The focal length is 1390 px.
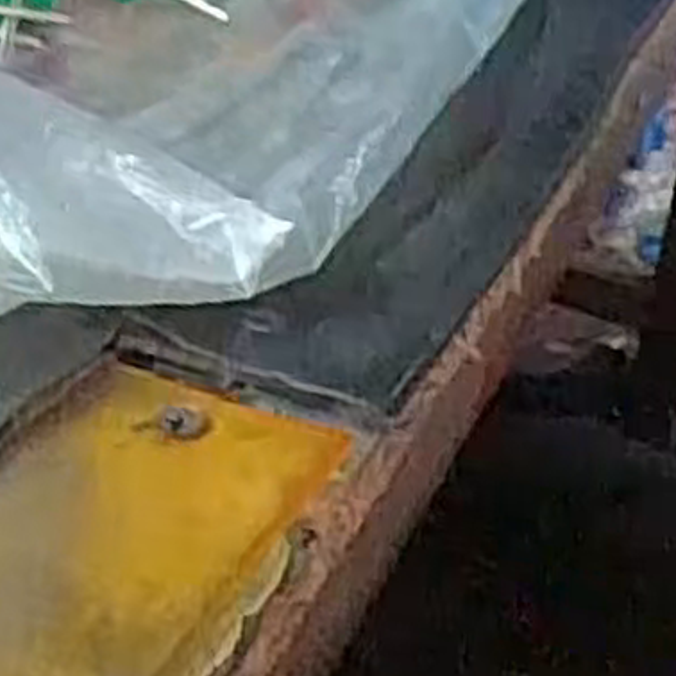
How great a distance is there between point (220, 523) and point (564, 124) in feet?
0.44

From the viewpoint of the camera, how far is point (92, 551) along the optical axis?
0.21 metres

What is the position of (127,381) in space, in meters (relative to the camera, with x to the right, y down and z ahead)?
(-0.035, 0.007, 0.235)

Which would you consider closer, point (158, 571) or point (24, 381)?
point (158, 571)

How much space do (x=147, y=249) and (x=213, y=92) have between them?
0.302ft

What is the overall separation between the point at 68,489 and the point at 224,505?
23 millimetres

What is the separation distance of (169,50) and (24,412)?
0.14 m

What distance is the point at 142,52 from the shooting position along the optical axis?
0.33 metres

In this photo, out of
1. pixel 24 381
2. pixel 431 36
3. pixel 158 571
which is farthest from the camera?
pixel 431 36

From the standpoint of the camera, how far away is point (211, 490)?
21.7 cm

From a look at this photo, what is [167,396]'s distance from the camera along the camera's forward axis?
0.23 meters

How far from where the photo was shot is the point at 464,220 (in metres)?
0.27

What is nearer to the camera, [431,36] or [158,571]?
[158,571]

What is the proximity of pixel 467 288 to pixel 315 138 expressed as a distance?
42 millimetres

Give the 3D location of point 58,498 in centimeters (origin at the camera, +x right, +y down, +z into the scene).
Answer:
(-4.2, 2.3, 21.4)

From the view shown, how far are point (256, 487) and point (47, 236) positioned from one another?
0.05 m

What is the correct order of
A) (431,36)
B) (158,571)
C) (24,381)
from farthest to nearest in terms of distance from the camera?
(431,36) > (24,381) > (158,571)

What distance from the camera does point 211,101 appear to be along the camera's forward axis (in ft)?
0.99

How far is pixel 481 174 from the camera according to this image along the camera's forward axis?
27.4 centimetres

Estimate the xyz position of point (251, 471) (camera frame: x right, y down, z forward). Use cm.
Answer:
(-1.3, 2.0, 22.0)

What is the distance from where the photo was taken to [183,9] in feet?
1.12

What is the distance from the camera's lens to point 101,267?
221 millimetres
